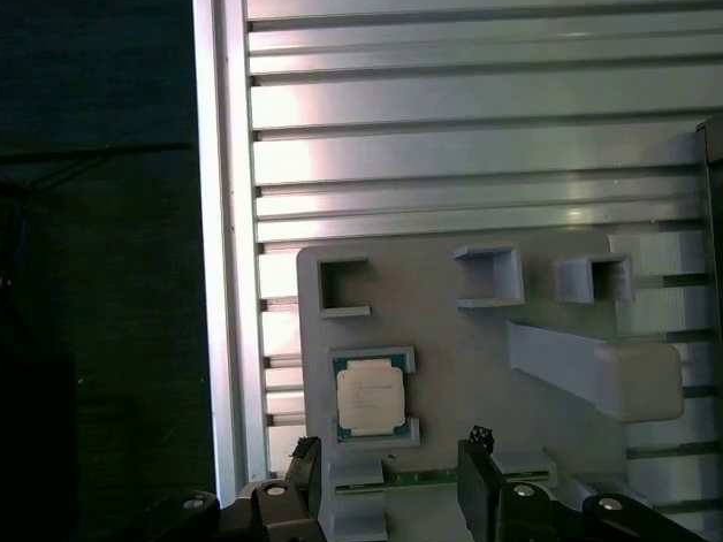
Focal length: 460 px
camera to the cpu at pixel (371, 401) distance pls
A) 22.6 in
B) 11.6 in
B)
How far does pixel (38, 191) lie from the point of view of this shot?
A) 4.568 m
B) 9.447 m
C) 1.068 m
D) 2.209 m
C)
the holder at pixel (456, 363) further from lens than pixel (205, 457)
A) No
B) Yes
A)
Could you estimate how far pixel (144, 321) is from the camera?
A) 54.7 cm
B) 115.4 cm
B)
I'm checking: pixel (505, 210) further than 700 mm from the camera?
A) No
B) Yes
A)
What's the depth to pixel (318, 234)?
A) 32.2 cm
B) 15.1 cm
A)
